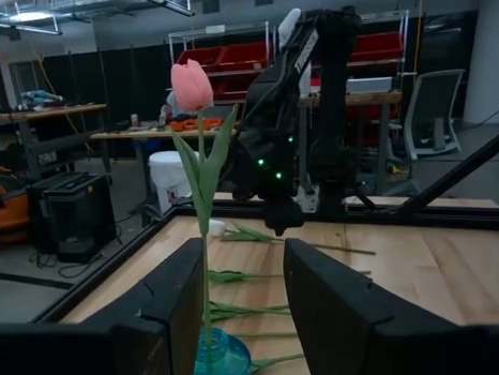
Prompt: I need the pink tulip at pixel (192, 87) lined up with the gripper without moving the gripper. Should I move it left or right, as it appears in the image?
Response: right

Prompt: Should the pink tulip at pixel (192, 87) go down or up in the frame in order to reach the teal vase at pixel (228, 365)?
Response: down

Prompt: Would moving the gripper ahead by 100 mm carry its fingertips past the teal vase at pixel (228, 365)? Yes or no?
Response: No.

